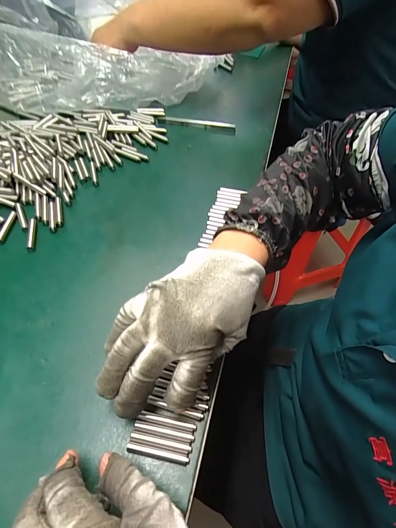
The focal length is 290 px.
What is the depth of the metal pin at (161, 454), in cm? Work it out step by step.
Edges: (126, 445), (189, 460)
Real size ≈ 5.0 cm
Size in pixels = sqrt((189 - 126)^2 + (460 - 445)^2) = 65 px
Depth = focal length * real size / size in pixels = 290 * 5.0 / 65 = 22.3 cm
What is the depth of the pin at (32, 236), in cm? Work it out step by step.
Edges: (33, 217), (30, 250)
Real size ≈ 3.8 cm
Size in pixels = sqrt((33 - 30)^2 + (250 - 217)^2) = 33 px
Depth = focal length * real size / size in pixels = 290 * 3.8 / 33 = 33.4 cm
